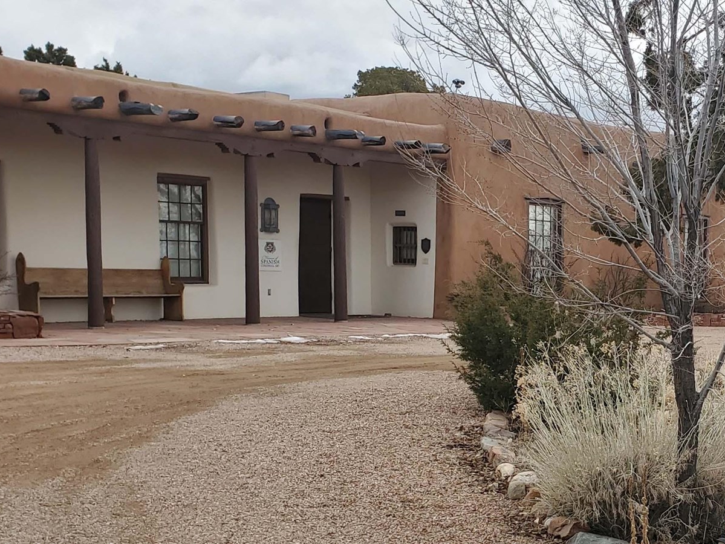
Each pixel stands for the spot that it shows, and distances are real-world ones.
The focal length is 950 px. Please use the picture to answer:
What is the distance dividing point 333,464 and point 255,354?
19.1 ft

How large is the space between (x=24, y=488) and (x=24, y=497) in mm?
174

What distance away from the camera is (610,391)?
5905mm

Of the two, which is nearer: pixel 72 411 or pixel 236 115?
pixel 72 411

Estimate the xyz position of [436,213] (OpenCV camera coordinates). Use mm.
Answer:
(1483, -1170, 19038)

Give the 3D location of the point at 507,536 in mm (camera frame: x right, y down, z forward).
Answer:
(746, 1358, 4906)

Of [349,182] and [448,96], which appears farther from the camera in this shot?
[349,182]

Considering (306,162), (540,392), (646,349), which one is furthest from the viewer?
(306,162)

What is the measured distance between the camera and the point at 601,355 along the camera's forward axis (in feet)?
21.7

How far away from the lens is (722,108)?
5505 millimetres

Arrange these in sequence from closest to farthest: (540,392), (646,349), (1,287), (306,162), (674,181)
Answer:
1. (674,181)
2. (540,392)
3. (646,349)
4. (1,287)
5. (306,162)

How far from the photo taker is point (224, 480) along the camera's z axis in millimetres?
5696

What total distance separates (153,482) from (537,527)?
2.24 meters

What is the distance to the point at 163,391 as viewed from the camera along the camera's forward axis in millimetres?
8579

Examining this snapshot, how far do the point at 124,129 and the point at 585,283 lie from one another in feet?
28.9

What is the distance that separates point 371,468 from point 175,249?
38.4 ft

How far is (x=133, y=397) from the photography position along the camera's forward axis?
27.0 feet

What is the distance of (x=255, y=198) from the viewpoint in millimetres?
15977

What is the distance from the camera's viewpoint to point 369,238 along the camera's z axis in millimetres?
19845

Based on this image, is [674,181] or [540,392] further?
[540,392]

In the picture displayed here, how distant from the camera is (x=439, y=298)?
19.0 meters

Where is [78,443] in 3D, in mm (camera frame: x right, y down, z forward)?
(-1934, 1171, 6496)

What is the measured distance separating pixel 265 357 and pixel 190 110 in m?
5.36
